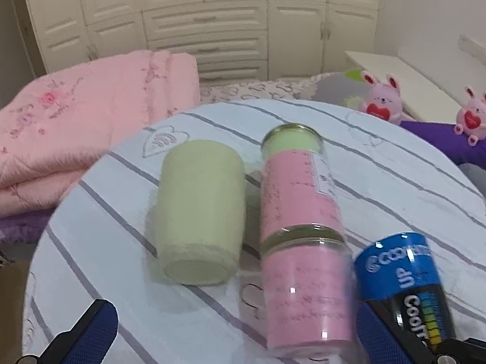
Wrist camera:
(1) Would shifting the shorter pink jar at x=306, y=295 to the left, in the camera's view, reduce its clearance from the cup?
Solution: yes
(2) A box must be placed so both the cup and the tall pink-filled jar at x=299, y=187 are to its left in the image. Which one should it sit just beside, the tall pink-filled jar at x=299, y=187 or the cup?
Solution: the tall pink-filled jar
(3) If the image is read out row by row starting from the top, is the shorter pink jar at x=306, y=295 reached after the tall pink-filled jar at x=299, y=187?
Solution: yes
